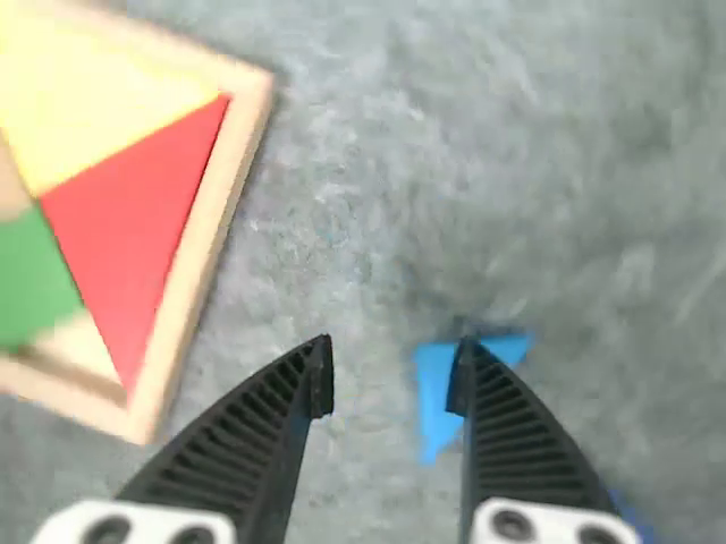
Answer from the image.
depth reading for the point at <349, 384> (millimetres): 163
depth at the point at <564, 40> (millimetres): 157
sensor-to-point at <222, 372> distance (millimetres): 168
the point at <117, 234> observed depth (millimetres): 162
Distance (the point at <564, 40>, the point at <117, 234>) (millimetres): 151
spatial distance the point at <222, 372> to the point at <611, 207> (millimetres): 132
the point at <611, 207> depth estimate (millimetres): 154
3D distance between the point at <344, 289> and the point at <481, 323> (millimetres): 44
